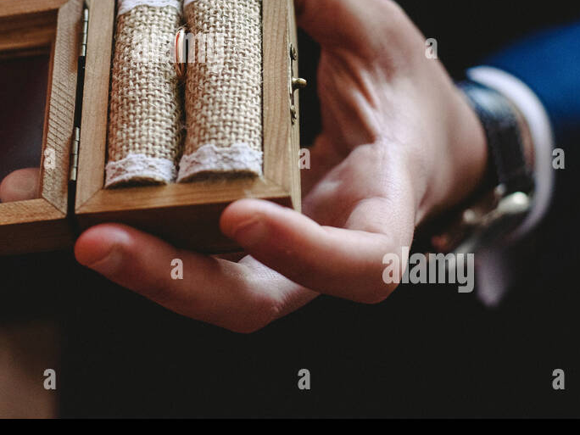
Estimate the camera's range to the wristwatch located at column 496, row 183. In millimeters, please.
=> Looking through the camera, the wristwatch located at column 496, row 183 is about 299 millimeters away.
